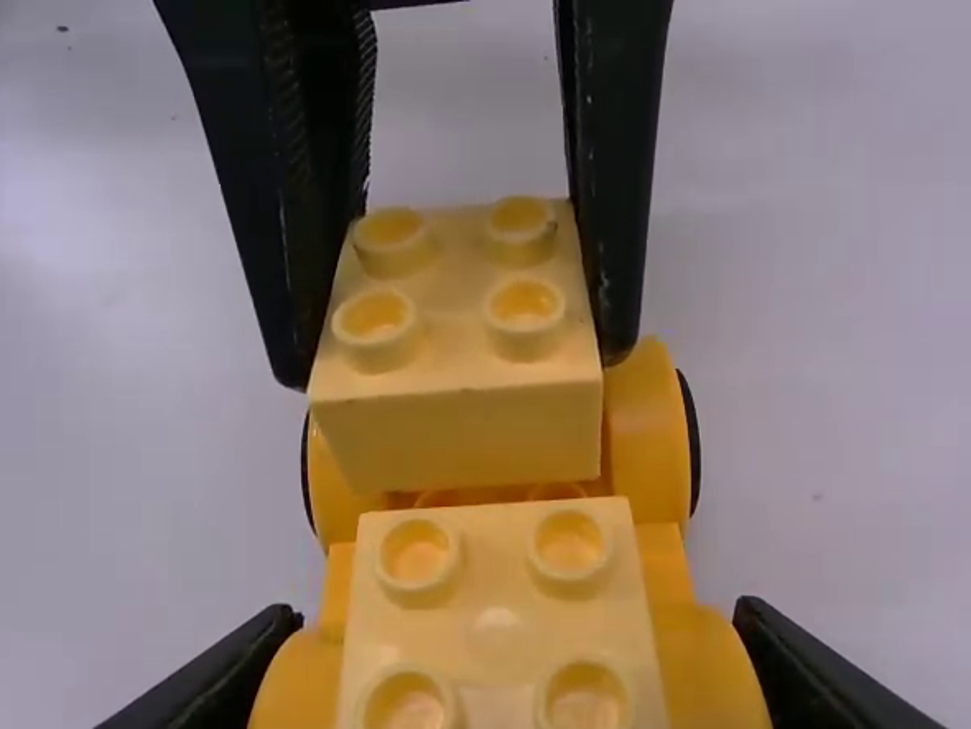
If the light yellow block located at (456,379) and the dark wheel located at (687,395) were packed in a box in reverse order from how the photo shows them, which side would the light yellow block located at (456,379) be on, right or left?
right
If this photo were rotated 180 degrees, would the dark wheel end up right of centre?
no
